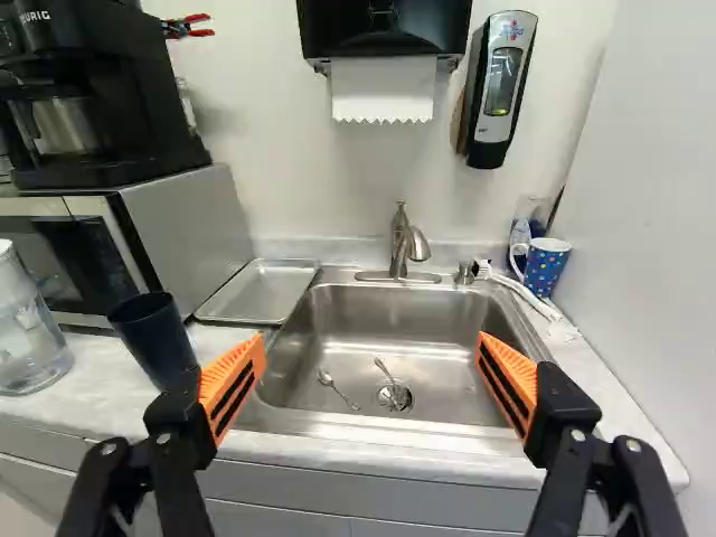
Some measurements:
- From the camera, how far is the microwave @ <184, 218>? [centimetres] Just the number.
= 57.7
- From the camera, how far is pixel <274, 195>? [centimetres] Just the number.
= 83.2
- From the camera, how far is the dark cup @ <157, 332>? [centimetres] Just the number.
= 41.1
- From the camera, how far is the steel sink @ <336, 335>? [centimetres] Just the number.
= 84.3
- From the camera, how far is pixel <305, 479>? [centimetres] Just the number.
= 41.5
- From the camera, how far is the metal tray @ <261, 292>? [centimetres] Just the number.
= 74.0
